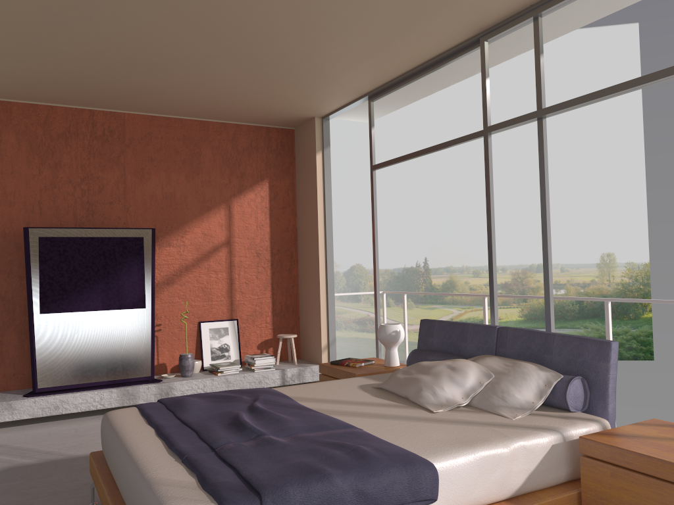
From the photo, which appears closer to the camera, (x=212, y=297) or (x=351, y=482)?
(x=351, y=482)

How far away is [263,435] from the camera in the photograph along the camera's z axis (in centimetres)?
263

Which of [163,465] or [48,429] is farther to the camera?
[48,429]

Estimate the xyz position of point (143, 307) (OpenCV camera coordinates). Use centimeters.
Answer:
(-196, 56, 594)

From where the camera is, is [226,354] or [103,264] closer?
[103,264]

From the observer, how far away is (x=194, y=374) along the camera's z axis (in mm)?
6344

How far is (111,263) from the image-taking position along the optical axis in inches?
230

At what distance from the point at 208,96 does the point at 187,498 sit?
462 centimetres

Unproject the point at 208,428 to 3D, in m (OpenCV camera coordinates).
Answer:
(-0.63, 0.86, 2.85)

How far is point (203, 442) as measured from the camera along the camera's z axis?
2690 millimetres

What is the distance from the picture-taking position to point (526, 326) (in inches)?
886

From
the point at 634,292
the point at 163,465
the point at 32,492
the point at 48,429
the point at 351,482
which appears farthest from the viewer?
the point at 634,292

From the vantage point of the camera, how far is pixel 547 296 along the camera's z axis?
4.03 meters

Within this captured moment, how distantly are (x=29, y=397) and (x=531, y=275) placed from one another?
65.6ft

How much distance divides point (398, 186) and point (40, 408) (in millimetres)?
19392

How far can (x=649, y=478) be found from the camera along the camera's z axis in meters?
2.37

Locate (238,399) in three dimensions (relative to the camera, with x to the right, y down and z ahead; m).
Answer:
(-0.58, 0.87, 3.47)

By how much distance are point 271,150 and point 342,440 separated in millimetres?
5067

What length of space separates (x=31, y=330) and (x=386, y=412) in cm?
385

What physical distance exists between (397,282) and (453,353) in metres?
19.4

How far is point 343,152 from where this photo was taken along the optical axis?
24.0 meters

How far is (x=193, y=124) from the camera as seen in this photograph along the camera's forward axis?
6707 millimetres

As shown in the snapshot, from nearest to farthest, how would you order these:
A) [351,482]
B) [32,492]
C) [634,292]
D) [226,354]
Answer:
1. [351,482]
2. [32,492]
3. [226,354]
4. [634,292]
